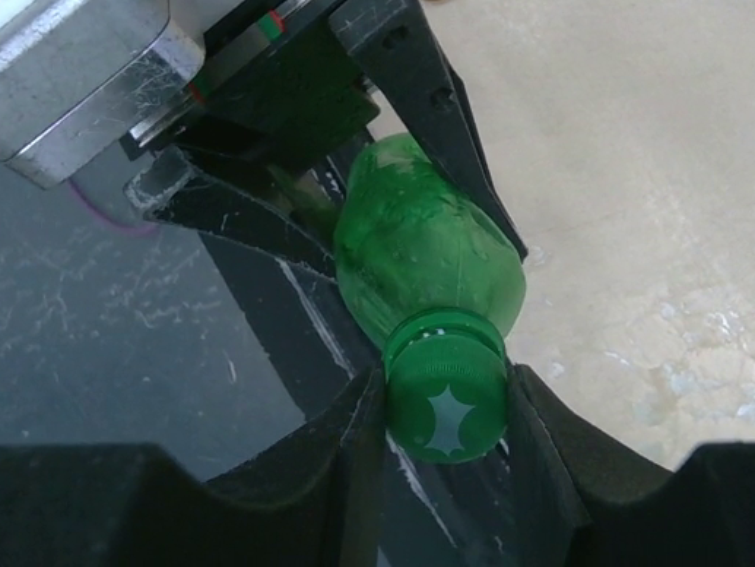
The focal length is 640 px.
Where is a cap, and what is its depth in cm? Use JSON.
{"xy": [443, 348], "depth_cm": 13.6}
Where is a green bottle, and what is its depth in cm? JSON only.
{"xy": [430, 268], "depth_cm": 17.8}
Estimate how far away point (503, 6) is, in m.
0.408
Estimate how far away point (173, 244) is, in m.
0.466
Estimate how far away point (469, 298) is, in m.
0.176
